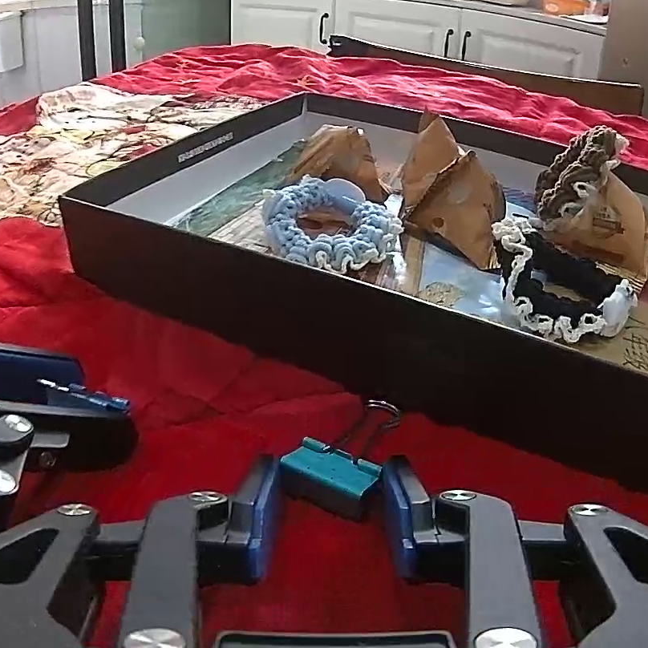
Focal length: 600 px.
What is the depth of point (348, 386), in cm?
20.9
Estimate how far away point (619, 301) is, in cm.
22.3
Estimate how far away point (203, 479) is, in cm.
17.2
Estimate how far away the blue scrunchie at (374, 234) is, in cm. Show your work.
Physical size ≈ 6.0 cm
Edge pixels: (263, 202), (387, 255)
Apparent size = √((387 - 263)² + (255 - 202)²) = 135 px
Distance = focal length · physical size / apparent size = 600 · 6.0 / 135 = 26.7 cm
